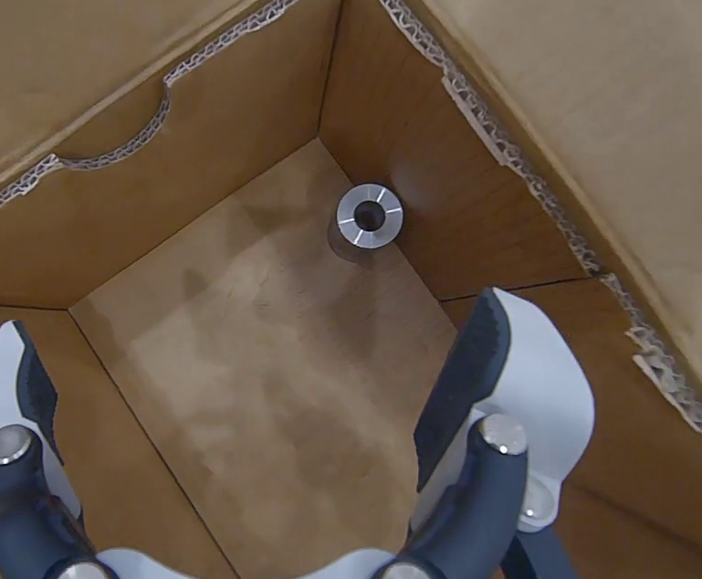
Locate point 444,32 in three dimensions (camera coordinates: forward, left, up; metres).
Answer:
(0.160, -0.034, 0.090)

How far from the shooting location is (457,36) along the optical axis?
15.8 centimetres

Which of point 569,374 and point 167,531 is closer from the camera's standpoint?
point 569,374

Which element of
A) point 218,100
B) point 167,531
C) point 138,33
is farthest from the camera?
point 167,531

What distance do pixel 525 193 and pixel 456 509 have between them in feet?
0.43

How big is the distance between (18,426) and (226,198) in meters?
0.24

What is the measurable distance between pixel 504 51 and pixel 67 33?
0.480 ft

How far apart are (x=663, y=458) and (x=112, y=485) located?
0.26 meters

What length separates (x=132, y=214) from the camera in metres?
0.23

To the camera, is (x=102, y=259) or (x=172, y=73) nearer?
(x=172, y=73)

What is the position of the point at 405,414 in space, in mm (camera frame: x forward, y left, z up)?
(308, -35, -86)

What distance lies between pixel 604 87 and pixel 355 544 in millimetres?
290

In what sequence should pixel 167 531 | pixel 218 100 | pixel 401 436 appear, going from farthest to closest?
pixel 401 436, pixel 167 531, pixel 218 100

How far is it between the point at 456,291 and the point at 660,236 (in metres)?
0.13

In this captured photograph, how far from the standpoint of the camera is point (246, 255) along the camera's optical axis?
0.999 feet

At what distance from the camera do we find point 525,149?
6.57 inches

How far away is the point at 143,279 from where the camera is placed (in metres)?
0.29

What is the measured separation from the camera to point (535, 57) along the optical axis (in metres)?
0.15

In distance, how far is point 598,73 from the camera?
15.2 centimetres

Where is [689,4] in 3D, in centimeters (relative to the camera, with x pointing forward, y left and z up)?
(14.1, -10.4, 8.7)

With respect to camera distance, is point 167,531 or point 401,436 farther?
point 401,436

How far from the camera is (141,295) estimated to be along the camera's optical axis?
29.1 centimetres

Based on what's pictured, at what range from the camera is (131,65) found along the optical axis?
14.4cm
